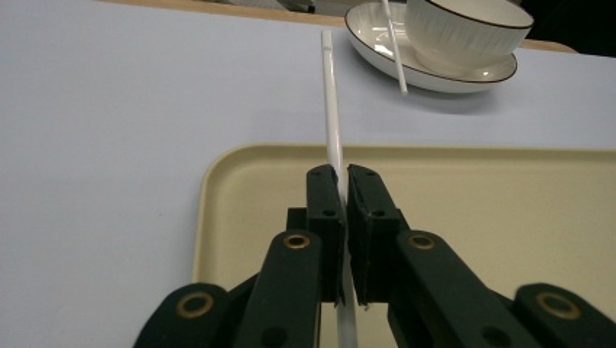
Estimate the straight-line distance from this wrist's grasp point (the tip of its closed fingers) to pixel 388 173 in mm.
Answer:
108

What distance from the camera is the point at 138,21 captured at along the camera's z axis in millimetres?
317

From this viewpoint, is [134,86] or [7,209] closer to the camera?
[7,209]

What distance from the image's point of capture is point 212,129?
0.721 ft

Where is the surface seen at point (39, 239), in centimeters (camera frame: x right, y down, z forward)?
(-12.6, 3.1, 14.7)

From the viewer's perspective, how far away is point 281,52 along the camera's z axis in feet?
1.04

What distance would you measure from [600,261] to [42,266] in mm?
300

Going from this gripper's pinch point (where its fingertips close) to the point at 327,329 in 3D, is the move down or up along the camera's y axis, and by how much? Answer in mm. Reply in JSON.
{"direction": "down", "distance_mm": 61}

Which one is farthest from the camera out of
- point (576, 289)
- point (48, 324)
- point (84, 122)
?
point (84, 122)

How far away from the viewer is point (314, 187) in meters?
0.09

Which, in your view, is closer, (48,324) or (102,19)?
(48,324)

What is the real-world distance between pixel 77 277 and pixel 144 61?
0.638ft

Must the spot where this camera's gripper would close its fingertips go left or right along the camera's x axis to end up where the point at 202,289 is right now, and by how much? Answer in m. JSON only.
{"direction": "left", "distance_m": 0.029}

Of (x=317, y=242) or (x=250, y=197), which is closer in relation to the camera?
(x=317, y=242)

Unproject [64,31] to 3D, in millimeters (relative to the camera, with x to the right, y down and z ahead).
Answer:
(-218, -129, 280)

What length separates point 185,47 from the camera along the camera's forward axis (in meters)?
0.29

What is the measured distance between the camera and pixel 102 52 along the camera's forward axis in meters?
0.27

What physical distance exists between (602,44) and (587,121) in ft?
2.99

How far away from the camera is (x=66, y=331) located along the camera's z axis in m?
0.12

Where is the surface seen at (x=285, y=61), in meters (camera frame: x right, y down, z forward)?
(-0.022, -0.109, 0.305)

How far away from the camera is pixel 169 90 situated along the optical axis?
0.24 metres

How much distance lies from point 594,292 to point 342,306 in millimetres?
176

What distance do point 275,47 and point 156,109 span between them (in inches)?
5.84

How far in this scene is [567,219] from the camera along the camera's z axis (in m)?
0.21

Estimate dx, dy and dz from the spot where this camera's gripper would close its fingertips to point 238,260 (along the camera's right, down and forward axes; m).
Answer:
(-0.043, 0.034, 0.040)

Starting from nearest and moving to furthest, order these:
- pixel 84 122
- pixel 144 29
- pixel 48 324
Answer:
1. pixel 48 324
2. pixel 84 122
3. pixel 144 29

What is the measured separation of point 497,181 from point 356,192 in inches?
7.22
